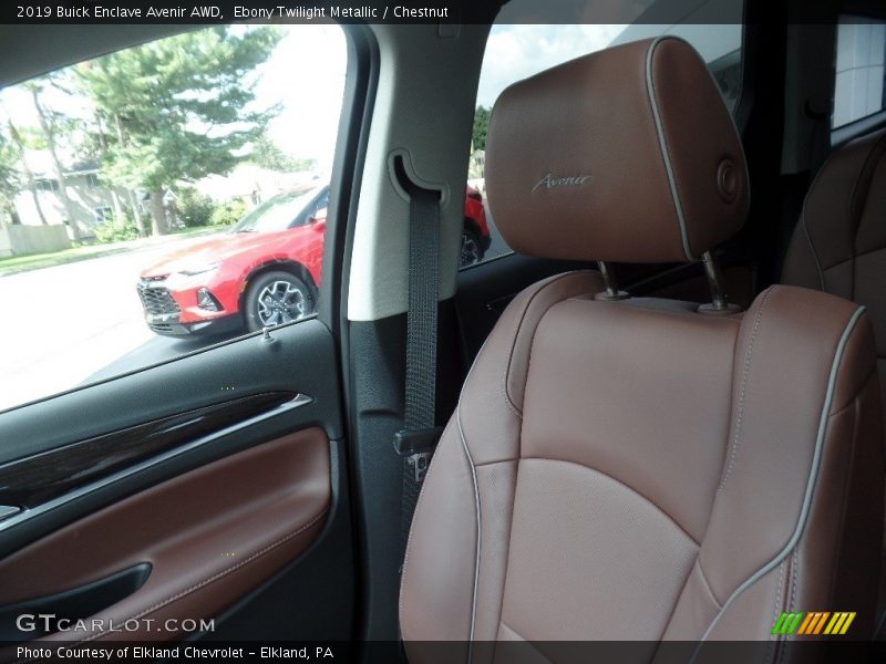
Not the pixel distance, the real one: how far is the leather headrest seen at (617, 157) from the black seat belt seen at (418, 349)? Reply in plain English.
1.4 feet

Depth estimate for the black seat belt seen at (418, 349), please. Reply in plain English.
About 4.0 feet from the camera.

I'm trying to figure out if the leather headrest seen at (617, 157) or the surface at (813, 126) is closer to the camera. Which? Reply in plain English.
The leather headrest seen at (617, 157), by the look of it.

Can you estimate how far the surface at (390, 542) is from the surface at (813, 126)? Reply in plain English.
About 3.6 feet, straight-line.

